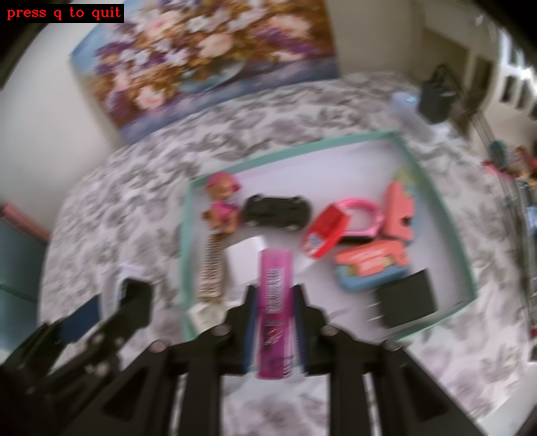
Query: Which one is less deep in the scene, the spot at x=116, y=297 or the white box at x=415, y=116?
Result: spot at x=116, y=297
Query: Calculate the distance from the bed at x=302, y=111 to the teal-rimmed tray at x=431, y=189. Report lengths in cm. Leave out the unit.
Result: 24.4
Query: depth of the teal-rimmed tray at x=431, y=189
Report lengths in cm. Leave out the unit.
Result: 17.8
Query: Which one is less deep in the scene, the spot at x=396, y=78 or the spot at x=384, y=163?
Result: spot at x=384, y=163
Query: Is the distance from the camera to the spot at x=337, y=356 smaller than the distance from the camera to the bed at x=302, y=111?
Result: Yep
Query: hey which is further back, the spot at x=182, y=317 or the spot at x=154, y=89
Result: spot at x=154, y=89
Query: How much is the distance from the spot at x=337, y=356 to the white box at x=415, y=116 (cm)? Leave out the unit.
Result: 35.2
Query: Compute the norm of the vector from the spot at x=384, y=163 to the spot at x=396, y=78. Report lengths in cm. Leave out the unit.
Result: 32.7
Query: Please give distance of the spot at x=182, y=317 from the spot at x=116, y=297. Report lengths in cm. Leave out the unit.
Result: 12.7
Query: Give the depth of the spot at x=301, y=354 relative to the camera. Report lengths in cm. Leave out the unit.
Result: 7.5
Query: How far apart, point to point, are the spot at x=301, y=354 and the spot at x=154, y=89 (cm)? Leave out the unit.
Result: 55.3
